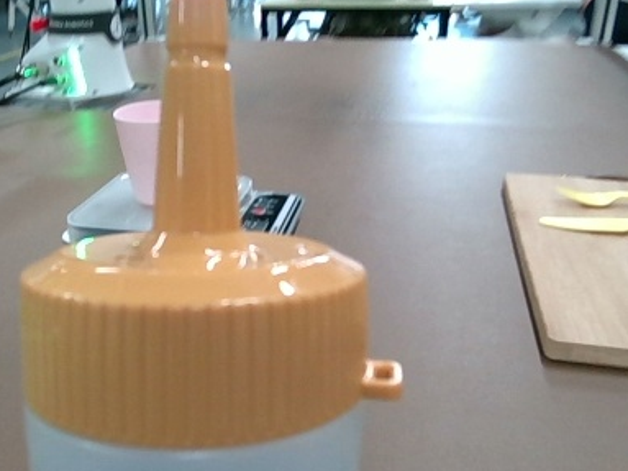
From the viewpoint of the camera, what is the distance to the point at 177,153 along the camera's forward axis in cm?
9.3

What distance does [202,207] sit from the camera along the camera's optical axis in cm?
9.3

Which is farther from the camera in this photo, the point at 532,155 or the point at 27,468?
the point at 532,155

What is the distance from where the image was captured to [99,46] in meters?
1.081

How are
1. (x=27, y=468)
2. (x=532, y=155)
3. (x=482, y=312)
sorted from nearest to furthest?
(x=27, y=468) < (x=482, y=312) < (x=532, y=155)

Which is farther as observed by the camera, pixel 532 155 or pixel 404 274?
pixel 532 155

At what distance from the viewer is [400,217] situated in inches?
25.70

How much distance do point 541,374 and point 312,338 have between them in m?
0.384

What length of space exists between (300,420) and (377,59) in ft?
4.742

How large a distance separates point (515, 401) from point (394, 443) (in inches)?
3.45

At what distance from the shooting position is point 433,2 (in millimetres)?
2727

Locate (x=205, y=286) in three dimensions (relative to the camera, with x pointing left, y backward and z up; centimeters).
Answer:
(1.3, -7.7, -0.6)

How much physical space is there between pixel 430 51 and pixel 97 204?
1.140 m

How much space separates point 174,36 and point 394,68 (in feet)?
4.374

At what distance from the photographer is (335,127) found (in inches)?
37.82

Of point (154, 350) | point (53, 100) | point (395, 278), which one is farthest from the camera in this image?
point (53, 100)

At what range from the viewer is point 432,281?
536 millimetres

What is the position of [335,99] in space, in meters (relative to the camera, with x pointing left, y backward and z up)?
(-0.035, -1.114, 0.236)

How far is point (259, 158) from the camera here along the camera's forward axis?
823mm

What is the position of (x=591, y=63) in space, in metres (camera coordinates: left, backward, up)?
(-0.587, -1.403, 0.366)

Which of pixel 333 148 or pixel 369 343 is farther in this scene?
pixel 333 148

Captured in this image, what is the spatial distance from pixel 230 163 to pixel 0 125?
101.8 cm

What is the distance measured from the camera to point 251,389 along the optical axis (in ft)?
0.246
